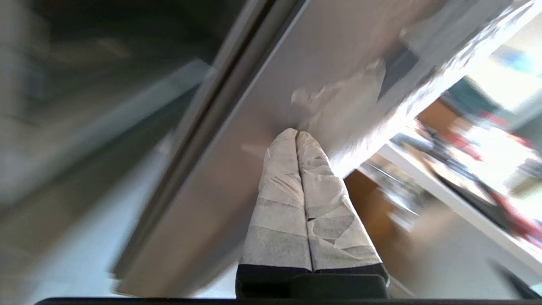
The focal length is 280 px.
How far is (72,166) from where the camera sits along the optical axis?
328 mm

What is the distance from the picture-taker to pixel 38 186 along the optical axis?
295 millimetres

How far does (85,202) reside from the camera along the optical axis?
322mm
